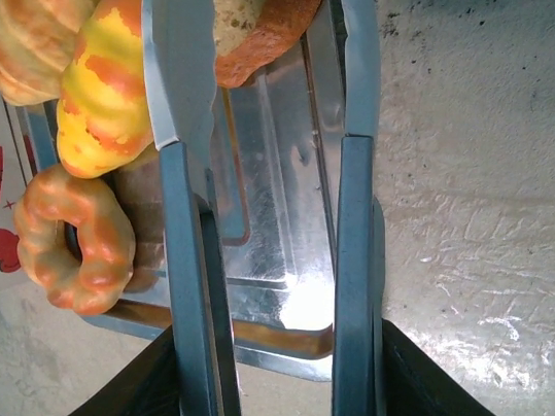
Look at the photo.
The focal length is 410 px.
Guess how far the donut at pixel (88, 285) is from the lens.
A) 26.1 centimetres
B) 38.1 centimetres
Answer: A) 26.1 centimetres
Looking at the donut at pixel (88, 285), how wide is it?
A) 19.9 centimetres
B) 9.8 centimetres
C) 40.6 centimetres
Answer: B) 9.8 centimetres
